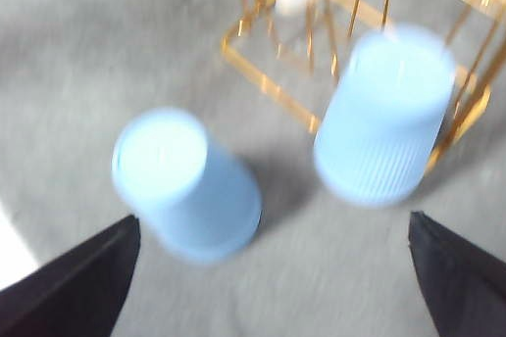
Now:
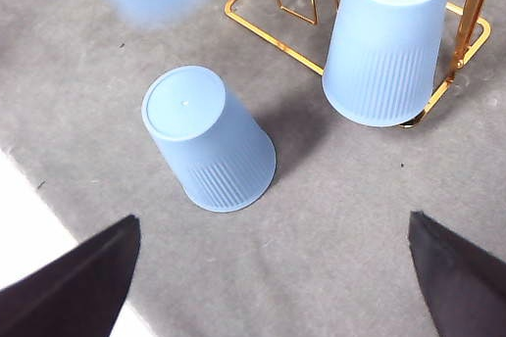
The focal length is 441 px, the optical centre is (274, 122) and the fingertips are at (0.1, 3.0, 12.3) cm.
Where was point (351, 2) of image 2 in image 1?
[349, 92]
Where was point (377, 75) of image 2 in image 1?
[371, 160]
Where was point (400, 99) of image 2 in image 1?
[393, 179]
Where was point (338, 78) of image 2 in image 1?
[331, 154]
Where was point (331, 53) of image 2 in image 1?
[326, 125]
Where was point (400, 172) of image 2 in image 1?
[386, 239]
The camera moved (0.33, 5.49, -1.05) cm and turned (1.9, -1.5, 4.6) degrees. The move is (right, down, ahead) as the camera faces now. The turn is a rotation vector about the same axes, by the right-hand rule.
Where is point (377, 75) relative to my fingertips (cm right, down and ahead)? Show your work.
Match in image 1: (371, 160)
Lens distortion: small
Without the rotation = (371, 160) rotated by (-1.9, 1.5, -4.6) degrees = (387, 167)
Disparity in y = 167 − 75 = 92 px
Pixels from centre = 167 − 122 = 45 px
Depth = (focal length × move down − pixels from centre × move ahead) / disparity = (441 × 5.49 − 45 × (-1.05)) / 92 = (2421.09 − (-47.25)) / 92 = 2468.34 / 92 = 26.8 cm
Right of the camera = (x − centre x) × depth / focal length = (377 − 274) × 26.8 / 441 = 6.3 cm
Down from the camera = (y − centre y) × depth / focal length = (75 − 122) × 26.8 / 441 = -2.9 cm
Offset = (right, down, depth) − fingertips = (6.3, -2.9, 26.8) − (0.1, 3.0, 12.3) = (6.2, -5.9, 14.5) cm
Is that point where the fingertips would close? no
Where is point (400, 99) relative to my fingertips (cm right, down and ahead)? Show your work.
Match in image 1: (393, 179)
Lens distortion: small
Without the rotation = (393, 179) rotated by (-1.9, 1.5, -4.6) degrees = (411, 184)
Disparity in y = 184 − 99 = 85 px
Pixels from centre = 184 − 122 = 62 px
Depth = (focal length × move down − pixels from centre × move ahead) / disparity = (441 × 5.49 − 62 × (-1.05)) / 85 = (2421.09 − (-65.1)) / 85 = 2486.19 / 85 = 29.2 cm
Right of the camera = (x − centre x) × depth / focal length = (400 − 274) × 29.2 / 441 = 8.3 cm
Down from the camera = (y − centre y) × depth / focal length = (99 − 122) × 29.2 / 441 = -1.5 cm
Offset = (right, down, depth) − fingertips = (8.3, -1.5, 29.2) − (0.1, 3.0, 12.3) = (8.2, -4.5, 16.9) cm
Is that point where the fingertips would close? no
